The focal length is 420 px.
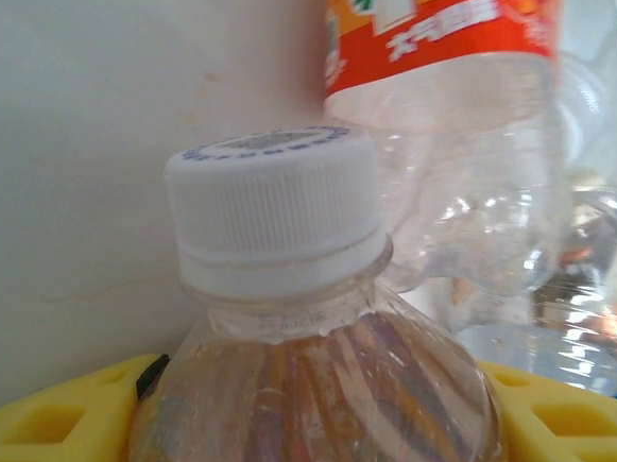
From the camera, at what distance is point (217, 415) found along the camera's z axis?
0.06m

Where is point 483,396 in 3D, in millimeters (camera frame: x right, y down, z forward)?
(30, 28, 71)

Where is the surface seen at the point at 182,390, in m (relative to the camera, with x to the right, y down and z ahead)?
(-0.021, 0.026, 0.068)

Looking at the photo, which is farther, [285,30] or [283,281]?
[285,30]

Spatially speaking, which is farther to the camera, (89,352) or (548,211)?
(548,211)

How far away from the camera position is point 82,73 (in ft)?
0.27

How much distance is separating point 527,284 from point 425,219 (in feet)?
0.16

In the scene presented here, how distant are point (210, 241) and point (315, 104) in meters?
0.07

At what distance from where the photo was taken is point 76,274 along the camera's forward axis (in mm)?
87

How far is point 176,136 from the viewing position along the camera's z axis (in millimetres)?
95

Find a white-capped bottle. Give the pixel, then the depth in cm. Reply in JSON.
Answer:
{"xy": [277, 216], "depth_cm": 6.4}

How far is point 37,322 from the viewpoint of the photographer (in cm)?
8.4

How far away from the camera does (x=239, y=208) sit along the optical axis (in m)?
0.06

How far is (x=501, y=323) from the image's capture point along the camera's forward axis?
146 millimetres

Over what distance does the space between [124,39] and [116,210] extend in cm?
3.6

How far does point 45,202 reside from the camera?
82 mm

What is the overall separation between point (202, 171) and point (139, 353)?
0.05m

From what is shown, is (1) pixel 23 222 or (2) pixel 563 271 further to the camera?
(2) pixel 563 271
